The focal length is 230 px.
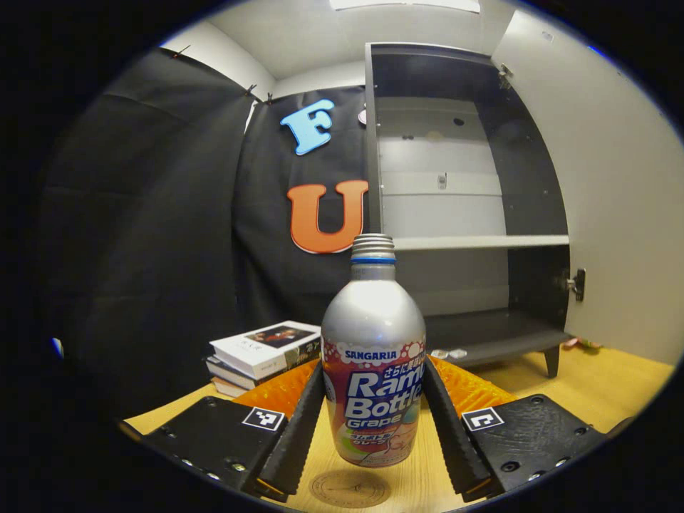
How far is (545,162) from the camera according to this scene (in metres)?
0.27

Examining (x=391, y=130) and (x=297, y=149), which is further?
(x=297, y=149)

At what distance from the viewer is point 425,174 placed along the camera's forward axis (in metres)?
0.54

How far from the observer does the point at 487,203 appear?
501mm

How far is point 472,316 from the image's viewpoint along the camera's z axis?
0.47 metres

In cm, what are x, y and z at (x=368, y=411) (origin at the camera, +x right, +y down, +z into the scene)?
(0.9, 9.0, 9.1)

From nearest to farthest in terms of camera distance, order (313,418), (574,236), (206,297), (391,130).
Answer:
(313,418)
(574,236)
(391,130)
(206,297)

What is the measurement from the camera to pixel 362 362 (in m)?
0.09

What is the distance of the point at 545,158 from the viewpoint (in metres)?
0.27

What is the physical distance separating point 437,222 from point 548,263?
293mm

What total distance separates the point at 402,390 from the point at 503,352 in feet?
0.95

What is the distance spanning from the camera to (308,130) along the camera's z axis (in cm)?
88.3

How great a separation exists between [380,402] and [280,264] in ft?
2.50

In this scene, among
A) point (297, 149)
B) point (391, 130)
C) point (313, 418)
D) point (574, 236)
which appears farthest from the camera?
point (297, 149)

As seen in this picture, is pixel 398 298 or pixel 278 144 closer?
pixel 398 298

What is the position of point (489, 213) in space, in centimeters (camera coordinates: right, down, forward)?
(38.3, -13.3, 50.1)

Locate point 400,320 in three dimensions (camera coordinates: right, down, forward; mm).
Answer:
(27, 35, 101)

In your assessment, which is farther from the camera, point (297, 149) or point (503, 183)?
point (297, 149)

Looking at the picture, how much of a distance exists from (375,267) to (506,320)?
1.514 ft

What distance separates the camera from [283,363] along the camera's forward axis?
15.07 inches

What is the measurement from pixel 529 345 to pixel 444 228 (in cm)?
37.1

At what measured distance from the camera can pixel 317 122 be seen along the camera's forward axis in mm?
885

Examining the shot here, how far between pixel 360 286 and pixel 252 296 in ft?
2.74
